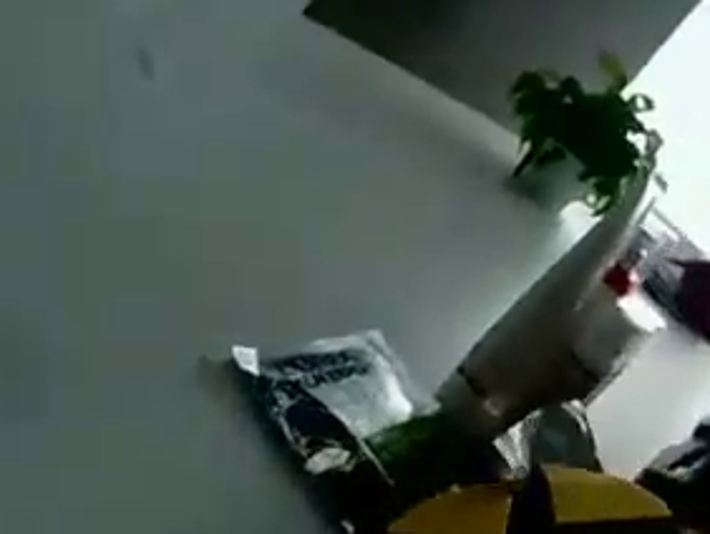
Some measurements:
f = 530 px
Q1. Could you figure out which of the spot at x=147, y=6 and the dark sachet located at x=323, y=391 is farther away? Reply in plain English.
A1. Of the pair the spot at x=147, y=6 and the dark sachet located at x=323, y=391, the one farther out is the spot at x=147, y=6.

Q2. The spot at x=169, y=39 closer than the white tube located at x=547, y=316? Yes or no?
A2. no

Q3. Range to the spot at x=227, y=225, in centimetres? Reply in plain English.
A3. Along the camera's viewing axis, the spot at x=227, y=225 is 33.9 cm out.

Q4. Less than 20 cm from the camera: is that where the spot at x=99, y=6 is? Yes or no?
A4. no

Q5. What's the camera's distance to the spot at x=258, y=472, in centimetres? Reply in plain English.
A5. The spot at x=258, y=472 is at a depth of 21.0 cm.

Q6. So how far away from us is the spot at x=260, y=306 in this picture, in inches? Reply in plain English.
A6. The distance between the lens and the spot at x=260, y=306 is 11.7 in.

